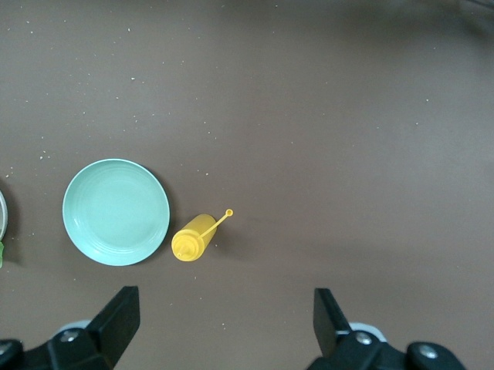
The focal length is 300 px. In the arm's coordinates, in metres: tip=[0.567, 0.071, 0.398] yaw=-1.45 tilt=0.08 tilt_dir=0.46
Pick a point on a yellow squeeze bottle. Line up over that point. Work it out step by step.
Yellow squeeze bottle: pixel (194, 240)
Spot straight below the gripper: (246, 208)
Gap right in the picture ≈ -0.070 m
Gap up in the picture ≈ -0.026 m
Picture right, in the arm's axes = (cos(yaw), sin(yaw)) = (cos(-1.45), sin(-1.45)) = (0.121, -0.993)
Picture up, in the arm's axes = (-sin(yaw), cos(yaw)) = (0.993, 0.121)
Move = gap right * picture right + gap up * picture up = -0.070 * (0.121, -0.993) + (-0.026) * (0.993, 0.121) = (-0.034, 0.066) m
Target = tip + move = (0.567, 0.071) + (-0.034, 0.066) = (0.533, 0.137) m
Length of the move = sqrt((-0.034)^2 + 0.066^2) = 0.074 m
Lined up before moving (within 0.02 m)? 0.074 >= 0.02, so no
